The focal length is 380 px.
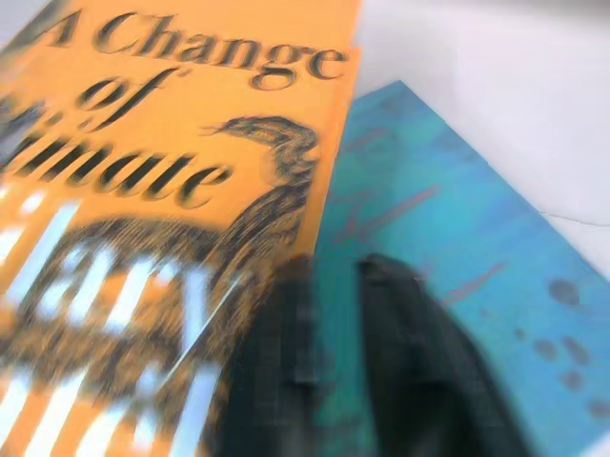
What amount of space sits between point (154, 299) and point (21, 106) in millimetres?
101

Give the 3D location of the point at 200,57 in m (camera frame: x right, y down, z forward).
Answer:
(-0.040, -0.069, 0.151)

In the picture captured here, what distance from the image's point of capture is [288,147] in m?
0.127

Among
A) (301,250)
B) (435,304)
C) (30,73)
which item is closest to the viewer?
(435,304)

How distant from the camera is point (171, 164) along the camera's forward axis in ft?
0.423

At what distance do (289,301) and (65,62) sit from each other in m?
0.145

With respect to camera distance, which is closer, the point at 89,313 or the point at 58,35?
the point at 89,313

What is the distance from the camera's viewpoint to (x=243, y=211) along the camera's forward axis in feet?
0.385

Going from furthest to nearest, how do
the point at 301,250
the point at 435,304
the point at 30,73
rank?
1. the point at 30,73
2. the point at 301,250
3. the point at 435,304

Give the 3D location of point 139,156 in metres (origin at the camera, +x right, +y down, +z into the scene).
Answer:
(-0.056, -0.025, 0.131)

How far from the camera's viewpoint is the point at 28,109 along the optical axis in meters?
0.141

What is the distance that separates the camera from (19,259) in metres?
0.112

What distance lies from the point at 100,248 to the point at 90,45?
0.095m

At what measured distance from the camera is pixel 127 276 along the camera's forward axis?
0.356 feet

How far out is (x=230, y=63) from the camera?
149 mm

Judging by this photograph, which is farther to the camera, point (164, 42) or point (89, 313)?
point (164, 42)

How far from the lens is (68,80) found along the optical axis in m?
0.147

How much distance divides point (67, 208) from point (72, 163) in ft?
0.062

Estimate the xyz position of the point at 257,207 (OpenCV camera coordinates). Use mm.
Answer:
(-13, -7, 118)

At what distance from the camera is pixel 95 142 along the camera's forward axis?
135mm

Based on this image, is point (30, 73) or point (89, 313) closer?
point (89, 313)

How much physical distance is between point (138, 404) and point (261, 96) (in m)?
0.107

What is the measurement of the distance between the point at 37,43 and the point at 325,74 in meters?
0.123
